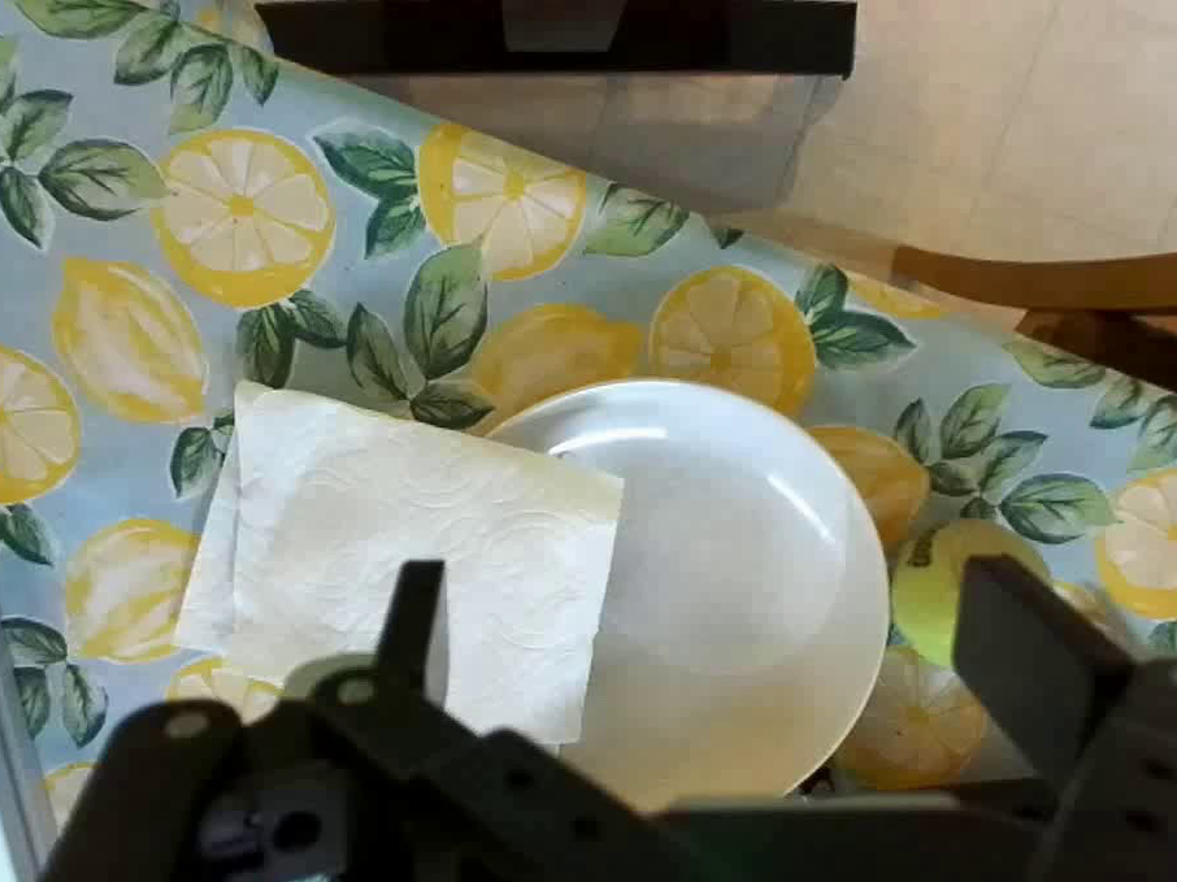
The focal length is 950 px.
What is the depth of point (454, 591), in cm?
40.2
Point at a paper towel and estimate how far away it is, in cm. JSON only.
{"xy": [376, 491], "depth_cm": 40.5}
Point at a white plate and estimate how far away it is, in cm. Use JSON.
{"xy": [739, 644], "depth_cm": 44.9}
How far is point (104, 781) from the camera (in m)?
0.10
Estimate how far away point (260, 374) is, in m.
0.42
